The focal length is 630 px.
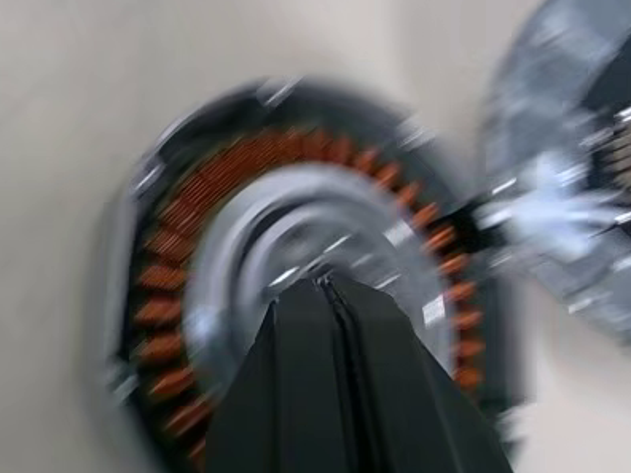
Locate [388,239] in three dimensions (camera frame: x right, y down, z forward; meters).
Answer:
(0.015, 0.001, 0.134)

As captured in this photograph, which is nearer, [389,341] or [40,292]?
[389,341]

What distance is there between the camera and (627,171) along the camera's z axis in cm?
13.8

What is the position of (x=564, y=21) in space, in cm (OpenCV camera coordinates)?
(4.9, -4.2, 12.9)

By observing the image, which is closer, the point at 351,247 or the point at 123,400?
the point at 123,400

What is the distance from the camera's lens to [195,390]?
10.3 cm

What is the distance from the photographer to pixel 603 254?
141mm

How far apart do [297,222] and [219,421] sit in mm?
60

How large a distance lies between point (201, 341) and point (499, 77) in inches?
3.25

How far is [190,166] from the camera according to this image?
11.4 cm

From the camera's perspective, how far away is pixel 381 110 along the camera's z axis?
137 millimetres

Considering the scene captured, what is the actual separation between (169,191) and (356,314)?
4.8 cm

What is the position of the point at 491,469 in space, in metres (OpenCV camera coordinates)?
(0.017, 0.022, 0.063)

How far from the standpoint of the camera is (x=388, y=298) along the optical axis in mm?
85

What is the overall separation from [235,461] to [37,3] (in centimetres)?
11.3

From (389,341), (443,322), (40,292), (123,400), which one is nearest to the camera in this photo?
(389,341)

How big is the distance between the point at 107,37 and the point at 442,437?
0.375 feet

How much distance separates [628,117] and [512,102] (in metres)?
0.02

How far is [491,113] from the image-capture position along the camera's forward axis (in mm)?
138

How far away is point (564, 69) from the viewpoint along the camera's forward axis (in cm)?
13.2

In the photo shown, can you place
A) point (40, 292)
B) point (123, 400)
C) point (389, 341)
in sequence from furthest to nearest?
point (40, 292), point (123, 400), point (389, 341)

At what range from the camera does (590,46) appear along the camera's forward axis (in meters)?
0.13

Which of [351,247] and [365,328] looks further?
[351,247]
